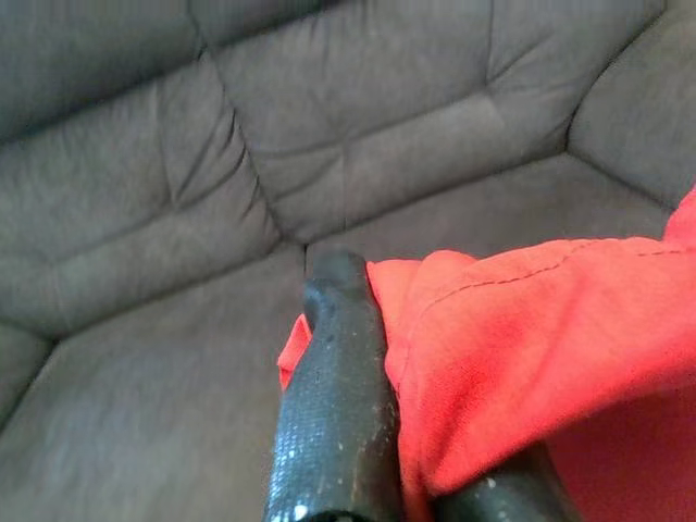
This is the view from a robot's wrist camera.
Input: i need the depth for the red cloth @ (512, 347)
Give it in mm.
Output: Depth: 55 mm.
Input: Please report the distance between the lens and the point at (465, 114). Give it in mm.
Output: I'd say 644 mm.
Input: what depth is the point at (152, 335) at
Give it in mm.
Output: About 643 mm.
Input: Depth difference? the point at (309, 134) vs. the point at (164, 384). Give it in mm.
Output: It's 115 mm farther away.
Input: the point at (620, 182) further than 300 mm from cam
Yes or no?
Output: yes
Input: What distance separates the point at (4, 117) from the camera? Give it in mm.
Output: The camera is 626 mm from the point at (4, 117).
